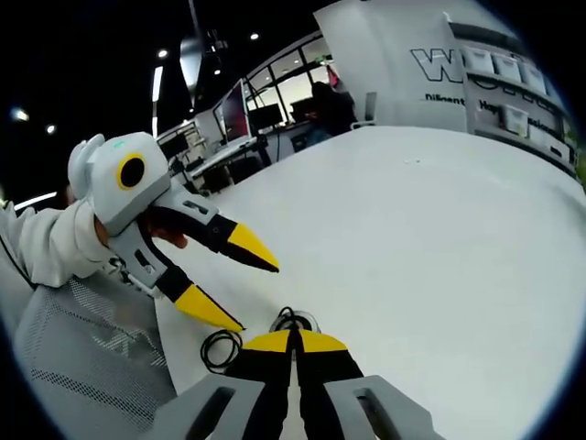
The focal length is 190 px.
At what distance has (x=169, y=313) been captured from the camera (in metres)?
0.213

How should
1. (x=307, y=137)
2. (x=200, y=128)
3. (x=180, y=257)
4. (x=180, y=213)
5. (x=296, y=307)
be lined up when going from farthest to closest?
1. (x=200, y=128)
2. (x=307, y=137)
3. (x=180, y=257)
4. (x=296, y=307)
5. (x=180, y=213)

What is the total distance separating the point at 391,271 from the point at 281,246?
0.487 feet

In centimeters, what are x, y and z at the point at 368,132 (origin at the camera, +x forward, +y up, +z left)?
(78.5, 48.0, -34.9)

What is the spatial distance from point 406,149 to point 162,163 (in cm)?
58.8

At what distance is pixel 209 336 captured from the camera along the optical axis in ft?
0.560

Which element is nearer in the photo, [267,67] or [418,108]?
[418,108]

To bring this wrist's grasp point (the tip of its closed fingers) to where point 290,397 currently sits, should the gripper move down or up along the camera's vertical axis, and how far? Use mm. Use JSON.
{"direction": "down", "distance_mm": 63}

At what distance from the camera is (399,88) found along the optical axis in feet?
4.399

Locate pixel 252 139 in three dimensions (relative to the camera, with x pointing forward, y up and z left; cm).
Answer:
(59.0, 31.6, 14.4)

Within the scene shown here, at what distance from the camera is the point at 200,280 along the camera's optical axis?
256mm

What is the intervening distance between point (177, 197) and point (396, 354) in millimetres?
226

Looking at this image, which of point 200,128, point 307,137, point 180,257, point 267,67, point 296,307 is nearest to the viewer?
point 296,307

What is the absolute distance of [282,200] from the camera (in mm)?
390

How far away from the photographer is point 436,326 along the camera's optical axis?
11.6 centimetres

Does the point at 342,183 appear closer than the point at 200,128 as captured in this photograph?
Yes

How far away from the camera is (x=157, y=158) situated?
4.65 inches

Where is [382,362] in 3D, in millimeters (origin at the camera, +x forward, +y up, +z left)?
(112, -98, -66)

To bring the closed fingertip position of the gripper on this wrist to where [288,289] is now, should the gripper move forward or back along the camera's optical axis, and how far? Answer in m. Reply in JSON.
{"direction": "forward", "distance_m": 0.076}

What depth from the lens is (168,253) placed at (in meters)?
0.362

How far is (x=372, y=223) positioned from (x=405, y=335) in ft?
0.528

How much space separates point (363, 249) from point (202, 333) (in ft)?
0.681

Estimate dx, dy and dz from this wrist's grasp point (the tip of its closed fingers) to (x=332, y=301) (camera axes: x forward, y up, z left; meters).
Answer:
(0.049, -0.003, -0.032)

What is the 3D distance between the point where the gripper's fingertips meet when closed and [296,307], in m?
0.056

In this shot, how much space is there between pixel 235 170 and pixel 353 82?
1924mm

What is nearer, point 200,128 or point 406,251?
point 406,251

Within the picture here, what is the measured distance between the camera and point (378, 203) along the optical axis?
0.928 ft
